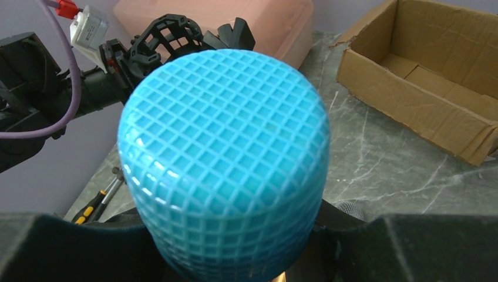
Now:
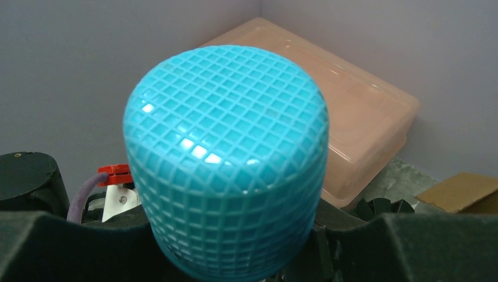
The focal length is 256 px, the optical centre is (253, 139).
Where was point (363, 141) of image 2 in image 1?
[248, 11]
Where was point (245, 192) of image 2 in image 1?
moved
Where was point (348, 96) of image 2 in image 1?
out of view
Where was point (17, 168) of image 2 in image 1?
moved
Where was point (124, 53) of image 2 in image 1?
[51, 34]
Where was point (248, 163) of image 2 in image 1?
moved
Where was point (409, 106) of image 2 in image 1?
out of view
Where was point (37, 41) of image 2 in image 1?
out of view
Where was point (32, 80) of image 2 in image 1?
out of view
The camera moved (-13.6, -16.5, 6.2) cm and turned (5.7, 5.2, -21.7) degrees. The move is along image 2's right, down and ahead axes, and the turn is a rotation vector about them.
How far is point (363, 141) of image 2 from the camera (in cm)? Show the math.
Same point in image 1: (248, 11)
Lens distortion: small
Without the rotation = (248, 11) rotated by (-5.7, -5.2, 21.7) degrees = (267, 44)
Shift in y = 44 - 141 = -97 px
Pixels from centre = 44 - 139 = -95 px
Depth = (focal length * move down - pixels from centre * move ahead) / shift = (256 * (-16.5) - (-95) * 6.2) / (-97) = (-4224 - (-589)) / (-97) = -3635 / (-97) = 37.5 cm
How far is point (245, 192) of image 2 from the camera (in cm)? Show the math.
Same point in image 1: it moved, so can't triangulate
Depth by eye ≈ 3.9 cm
